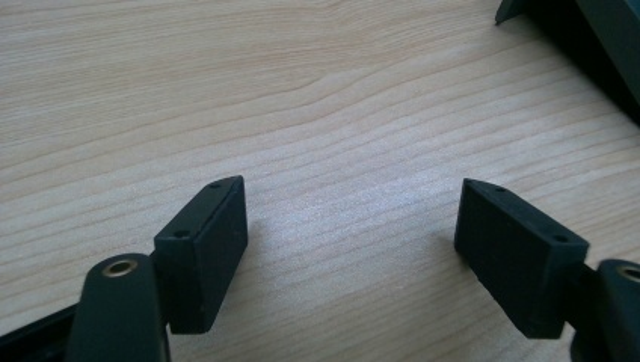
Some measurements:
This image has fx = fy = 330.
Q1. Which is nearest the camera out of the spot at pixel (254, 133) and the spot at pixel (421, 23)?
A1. the spot at pixel (254, 133)

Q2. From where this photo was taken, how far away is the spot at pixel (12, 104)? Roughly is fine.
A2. Around 13 cm.

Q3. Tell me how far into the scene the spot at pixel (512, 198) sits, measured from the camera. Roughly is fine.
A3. About 8 cm.

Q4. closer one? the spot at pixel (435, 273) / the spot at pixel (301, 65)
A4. The spot at pixel (435, 273), by the look of it.

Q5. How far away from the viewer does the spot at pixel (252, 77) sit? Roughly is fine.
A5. 14 cm, roughly.

